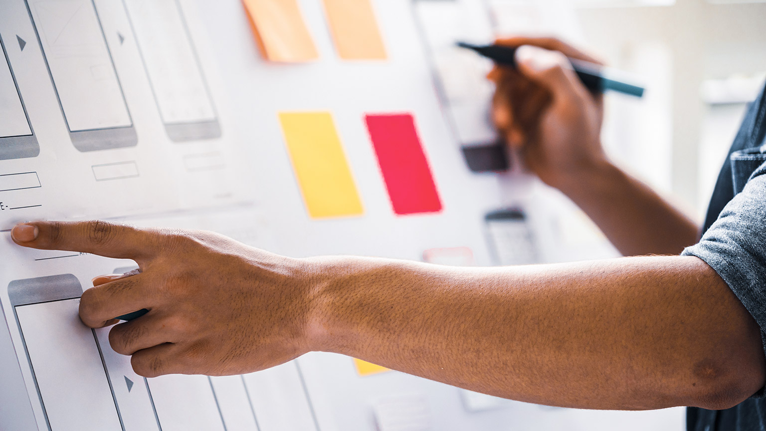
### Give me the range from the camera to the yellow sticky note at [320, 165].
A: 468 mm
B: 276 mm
A

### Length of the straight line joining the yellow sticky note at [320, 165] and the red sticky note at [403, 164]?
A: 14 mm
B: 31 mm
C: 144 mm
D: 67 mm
D

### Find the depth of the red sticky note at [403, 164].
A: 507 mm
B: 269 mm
A

